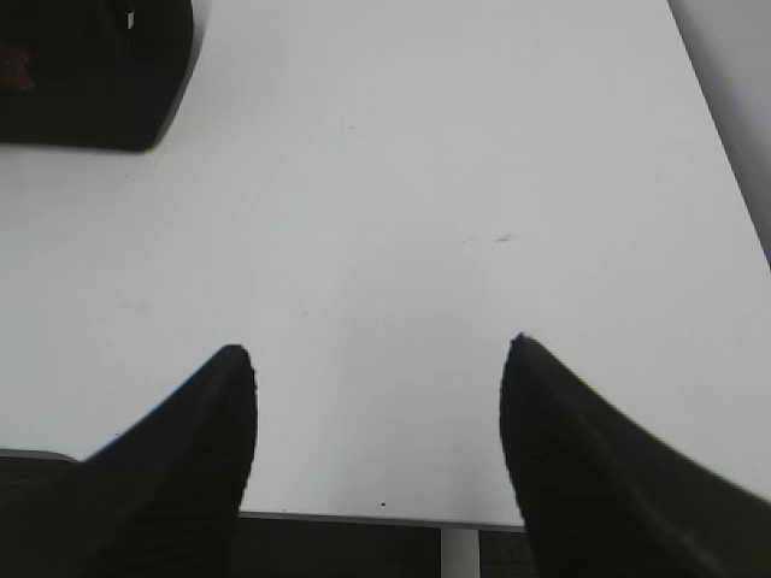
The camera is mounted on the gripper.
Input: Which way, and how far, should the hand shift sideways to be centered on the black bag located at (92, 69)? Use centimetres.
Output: Left: 17.7 cm.
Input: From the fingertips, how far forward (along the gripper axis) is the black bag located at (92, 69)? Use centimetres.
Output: ~30.0 cm.
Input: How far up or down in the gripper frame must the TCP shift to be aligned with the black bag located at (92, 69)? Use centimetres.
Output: Up: 3.1 cm.
